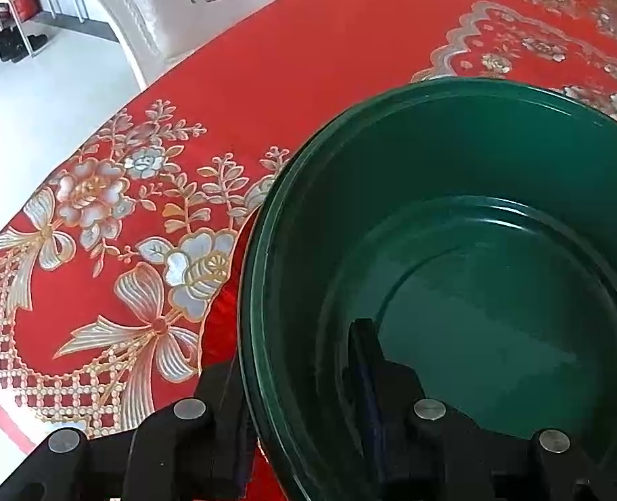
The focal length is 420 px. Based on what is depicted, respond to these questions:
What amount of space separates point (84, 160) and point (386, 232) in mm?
203

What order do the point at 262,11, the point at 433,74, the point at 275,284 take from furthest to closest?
the point at 262,11, the point at 433,74, the point at 275,284

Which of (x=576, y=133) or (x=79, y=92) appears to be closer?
(x=576, y=133)

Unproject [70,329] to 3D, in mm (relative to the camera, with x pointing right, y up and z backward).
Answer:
(-117, -40, -180)

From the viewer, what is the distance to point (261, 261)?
94 mm

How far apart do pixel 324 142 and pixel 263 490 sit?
0.354 feet

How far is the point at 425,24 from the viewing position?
0.325 m

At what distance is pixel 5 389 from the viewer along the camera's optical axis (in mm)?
161

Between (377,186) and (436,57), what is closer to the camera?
(377,186)

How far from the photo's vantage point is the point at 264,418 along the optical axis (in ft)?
0.252

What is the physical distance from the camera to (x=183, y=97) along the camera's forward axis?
0.887 ft

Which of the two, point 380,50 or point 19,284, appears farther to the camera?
point 380,50

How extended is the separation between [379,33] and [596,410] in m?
0.314

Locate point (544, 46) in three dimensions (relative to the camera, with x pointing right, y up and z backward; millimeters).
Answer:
(226, 192, -317)

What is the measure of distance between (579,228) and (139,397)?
8.04 inches

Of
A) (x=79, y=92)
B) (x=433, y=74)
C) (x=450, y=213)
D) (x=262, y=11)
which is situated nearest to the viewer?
(x=450, y=213)

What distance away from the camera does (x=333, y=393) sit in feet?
0.395

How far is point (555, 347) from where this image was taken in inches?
5.39

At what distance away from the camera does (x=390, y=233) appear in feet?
0.484

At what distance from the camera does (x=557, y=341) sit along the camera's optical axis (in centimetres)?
13.8

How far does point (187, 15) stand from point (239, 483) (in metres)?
0.718

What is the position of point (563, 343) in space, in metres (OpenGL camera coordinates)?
(0.098, -0.037, -0.137)
